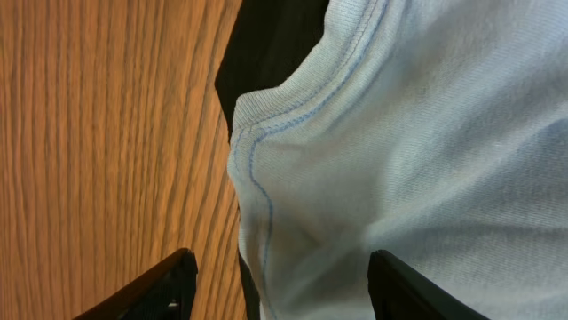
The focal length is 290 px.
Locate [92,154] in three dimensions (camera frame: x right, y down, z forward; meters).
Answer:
(-0.114, -0.003, 0.172)

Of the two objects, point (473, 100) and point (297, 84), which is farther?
point (297, 84)

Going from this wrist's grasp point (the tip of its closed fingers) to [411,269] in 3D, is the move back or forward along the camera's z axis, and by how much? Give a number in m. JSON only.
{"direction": "back", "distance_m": 0.019}

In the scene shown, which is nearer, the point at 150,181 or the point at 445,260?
the point at 445,260

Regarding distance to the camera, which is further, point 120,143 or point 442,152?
point 120,143

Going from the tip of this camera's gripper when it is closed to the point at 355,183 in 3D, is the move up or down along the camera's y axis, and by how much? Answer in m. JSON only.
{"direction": "up", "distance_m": 0.024}

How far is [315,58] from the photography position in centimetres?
12.0

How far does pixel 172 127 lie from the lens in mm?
152

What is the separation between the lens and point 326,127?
12.3 cm

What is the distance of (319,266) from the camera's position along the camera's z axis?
132 millimetres

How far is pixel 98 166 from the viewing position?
0.172 metres

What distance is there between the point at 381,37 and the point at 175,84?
3.96 inches

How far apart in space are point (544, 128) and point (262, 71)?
0.108 m

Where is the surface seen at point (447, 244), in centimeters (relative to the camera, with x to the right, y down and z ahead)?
(6.7, 3.5, 11.5)

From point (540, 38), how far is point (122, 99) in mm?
186

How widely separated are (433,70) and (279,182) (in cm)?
7.6

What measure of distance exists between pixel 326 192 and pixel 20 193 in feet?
0.703

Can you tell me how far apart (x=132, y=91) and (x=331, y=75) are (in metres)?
0.108

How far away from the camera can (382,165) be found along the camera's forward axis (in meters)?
0.117

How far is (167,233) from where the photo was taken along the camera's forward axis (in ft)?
0.542

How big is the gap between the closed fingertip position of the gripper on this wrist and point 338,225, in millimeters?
40

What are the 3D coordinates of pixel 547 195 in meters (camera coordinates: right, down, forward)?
(0.094, 0.013, 0.101)

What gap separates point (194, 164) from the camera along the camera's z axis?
0.498ft

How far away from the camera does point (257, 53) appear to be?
131 millimetres

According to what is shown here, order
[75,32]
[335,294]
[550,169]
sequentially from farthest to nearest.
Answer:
[75,32], [335,294], [550,169]

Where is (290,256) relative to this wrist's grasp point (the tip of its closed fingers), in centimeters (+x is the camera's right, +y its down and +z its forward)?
(0.4, 1.1, 4.1)

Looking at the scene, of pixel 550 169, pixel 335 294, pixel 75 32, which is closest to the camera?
pixel 550 169
